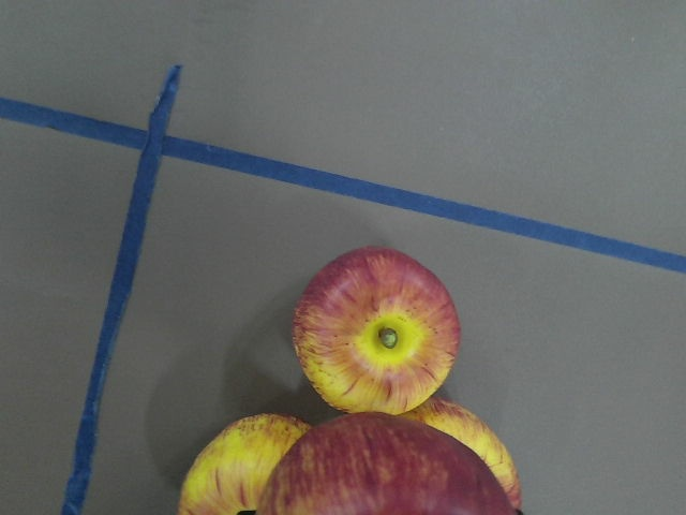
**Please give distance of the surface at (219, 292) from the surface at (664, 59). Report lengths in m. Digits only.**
0.267

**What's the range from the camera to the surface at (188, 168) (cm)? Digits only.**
23.8

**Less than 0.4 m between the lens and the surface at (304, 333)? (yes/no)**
yes

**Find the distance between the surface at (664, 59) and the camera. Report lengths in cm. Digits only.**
26.9

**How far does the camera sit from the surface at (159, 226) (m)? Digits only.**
0.238

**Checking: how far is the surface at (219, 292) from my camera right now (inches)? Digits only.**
9.5

